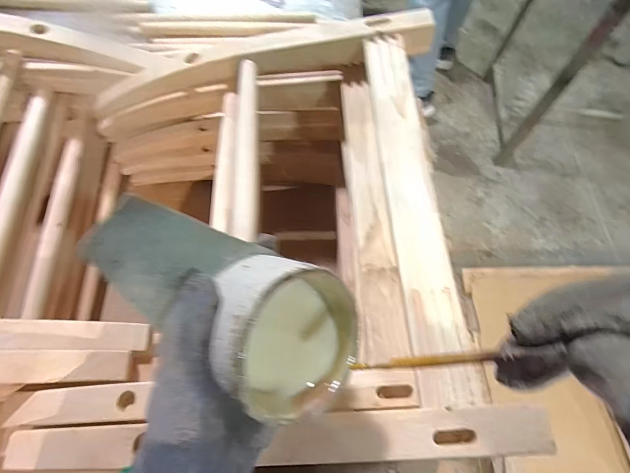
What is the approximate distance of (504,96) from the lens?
71.75 inches

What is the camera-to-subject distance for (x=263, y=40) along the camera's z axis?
476mm

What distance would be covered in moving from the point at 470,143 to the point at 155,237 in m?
1.900

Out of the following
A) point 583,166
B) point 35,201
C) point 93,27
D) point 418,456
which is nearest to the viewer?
point 418,456

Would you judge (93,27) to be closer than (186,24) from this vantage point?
No

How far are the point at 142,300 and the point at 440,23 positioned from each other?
1.777 meters

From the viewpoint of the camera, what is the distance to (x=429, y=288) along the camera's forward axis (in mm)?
310

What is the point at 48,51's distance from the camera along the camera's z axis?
591 mm

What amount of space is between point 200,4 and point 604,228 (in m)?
1.808

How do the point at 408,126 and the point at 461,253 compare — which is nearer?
the point at 408,126

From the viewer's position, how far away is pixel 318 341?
8.66 inches

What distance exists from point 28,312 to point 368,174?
46.5 centimetres

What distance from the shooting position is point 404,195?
351 millimetres

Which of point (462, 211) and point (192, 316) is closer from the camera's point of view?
point (192, 316)

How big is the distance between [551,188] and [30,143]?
1835 mm

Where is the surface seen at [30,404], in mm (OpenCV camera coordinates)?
(-280, 165, 363)

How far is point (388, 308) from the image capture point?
1.102 feet

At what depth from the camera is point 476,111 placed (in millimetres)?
1859

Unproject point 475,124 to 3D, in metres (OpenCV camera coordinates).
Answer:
(0.786, -0.550, 1.813)

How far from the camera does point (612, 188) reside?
176.1 cm

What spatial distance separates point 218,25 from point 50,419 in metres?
0.777

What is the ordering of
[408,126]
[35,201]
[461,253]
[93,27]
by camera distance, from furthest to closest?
1. [461,253]
2. [93,27]
3. [35,201]
4. [408,126]

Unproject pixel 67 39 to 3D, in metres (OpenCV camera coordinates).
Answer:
(-0.359, -0.287, 0.537)
